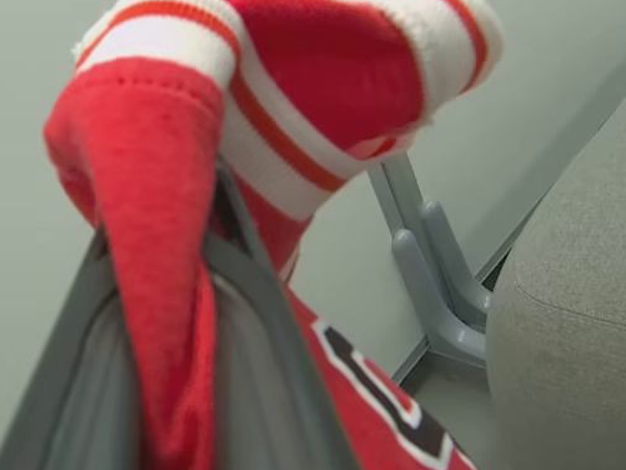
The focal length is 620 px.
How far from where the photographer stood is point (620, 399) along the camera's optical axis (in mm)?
514

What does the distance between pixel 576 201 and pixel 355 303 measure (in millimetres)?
299

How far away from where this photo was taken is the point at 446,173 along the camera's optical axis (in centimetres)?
93.6

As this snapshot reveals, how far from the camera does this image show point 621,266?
0.533 metres

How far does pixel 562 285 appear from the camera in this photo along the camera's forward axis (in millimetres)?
555

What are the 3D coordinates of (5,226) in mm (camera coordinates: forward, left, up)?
(486, 258, 2)

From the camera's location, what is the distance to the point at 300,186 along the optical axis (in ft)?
0.432

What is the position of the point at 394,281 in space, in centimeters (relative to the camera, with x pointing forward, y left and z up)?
(87.7, -10.4, -5.8)

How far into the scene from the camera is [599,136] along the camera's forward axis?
0.726 meters

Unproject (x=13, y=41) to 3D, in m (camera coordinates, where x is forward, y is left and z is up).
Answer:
(0.466, 0.251, 0.163)

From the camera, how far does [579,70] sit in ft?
3.911

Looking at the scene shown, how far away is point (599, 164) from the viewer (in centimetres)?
65.3

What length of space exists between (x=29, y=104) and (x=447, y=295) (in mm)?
658

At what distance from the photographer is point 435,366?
973mm
